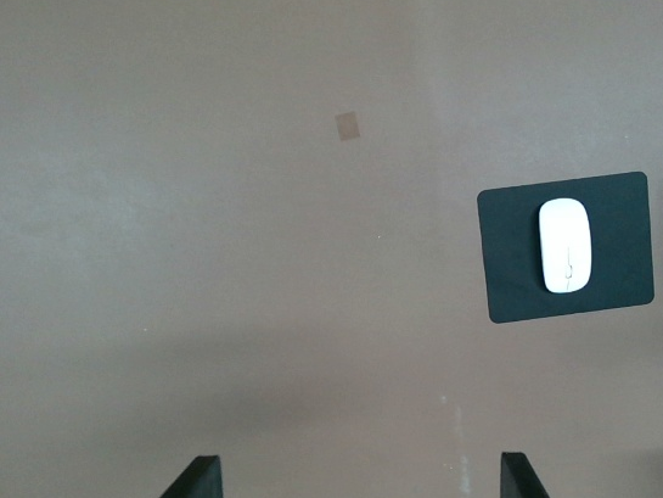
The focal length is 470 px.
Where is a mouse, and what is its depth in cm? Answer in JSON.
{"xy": [563, 220], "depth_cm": 56.1}
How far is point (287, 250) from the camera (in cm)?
56.5
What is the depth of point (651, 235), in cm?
57.5
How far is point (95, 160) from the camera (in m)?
0.55
